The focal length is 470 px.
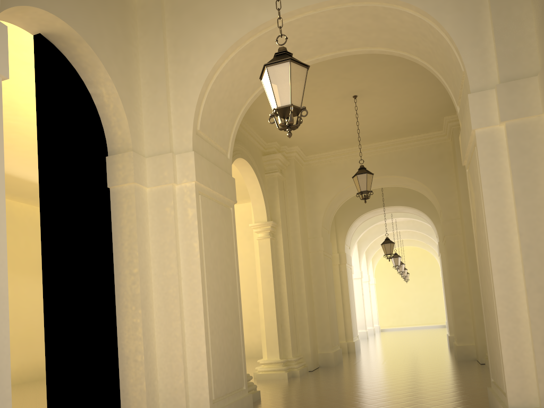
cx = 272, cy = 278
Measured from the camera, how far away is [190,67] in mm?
6579

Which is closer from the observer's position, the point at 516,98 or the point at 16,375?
the point at 516,98

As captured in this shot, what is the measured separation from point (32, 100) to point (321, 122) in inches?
268

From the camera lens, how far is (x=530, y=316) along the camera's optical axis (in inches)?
196

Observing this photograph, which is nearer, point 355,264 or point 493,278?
point 493,278

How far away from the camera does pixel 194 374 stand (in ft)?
20.6

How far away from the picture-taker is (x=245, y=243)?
20191 mm

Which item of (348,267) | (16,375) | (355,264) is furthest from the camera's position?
(355,264)

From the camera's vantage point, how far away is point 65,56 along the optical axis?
582cm

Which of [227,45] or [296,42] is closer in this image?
[227,45]

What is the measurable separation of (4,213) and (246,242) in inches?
663

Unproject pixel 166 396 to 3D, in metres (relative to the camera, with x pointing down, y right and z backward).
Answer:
(1.59, -1.43, -6.29)

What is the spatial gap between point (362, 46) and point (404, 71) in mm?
3348

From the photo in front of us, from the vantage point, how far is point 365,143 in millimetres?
13925

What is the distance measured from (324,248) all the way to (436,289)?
26785mm

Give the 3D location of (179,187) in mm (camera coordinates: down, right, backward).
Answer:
(-1267, -1292, -6520)

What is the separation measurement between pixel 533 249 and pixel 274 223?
8.37 metres

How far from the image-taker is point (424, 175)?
13.7 m

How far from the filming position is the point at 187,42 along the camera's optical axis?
6614 mm

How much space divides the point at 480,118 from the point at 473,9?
1321 mm

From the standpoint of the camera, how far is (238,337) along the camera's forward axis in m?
7.38

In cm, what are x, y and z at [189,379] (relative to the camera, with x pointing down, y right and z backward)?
(137, -111, -631)

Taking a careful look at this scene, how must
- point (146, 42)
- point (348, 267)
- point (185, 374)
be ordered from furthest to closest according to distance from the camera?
point (348, 267)
point (146, 42)
point (185, 374)
